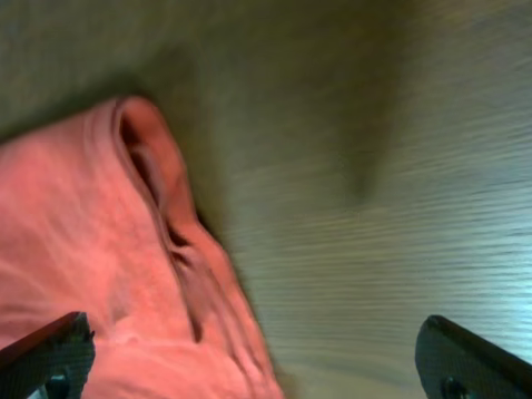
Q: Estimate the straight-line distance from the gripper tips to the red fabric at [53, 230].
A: About 5.4 inches from the red fabric at [53, 230].
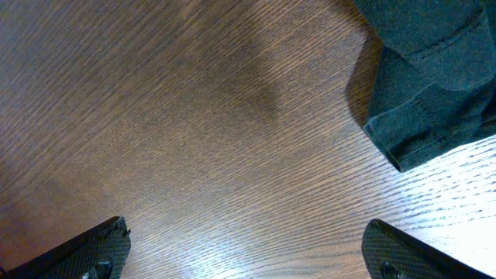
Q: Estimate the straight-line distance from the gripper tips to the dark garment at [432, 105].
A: About 4.3 inches from the dark garment at [432, 105].
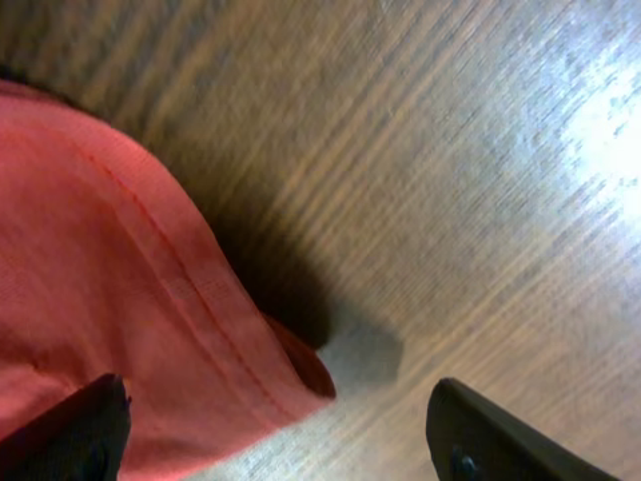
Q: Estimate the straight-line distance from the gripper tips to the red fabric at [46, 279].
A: About 2.2 inches from the red fabric at [46, 279].
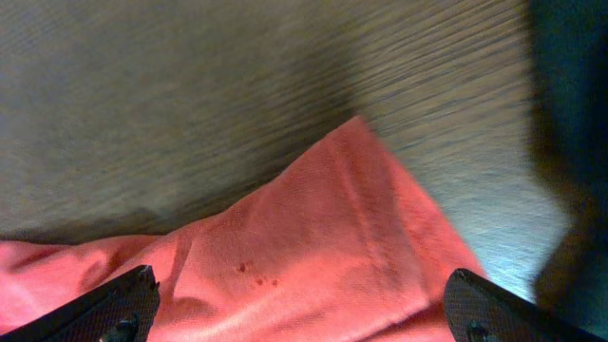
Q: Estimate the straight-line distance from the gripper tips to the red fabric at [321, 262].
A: About 0.8 inches from the red fabric at [321, 262].
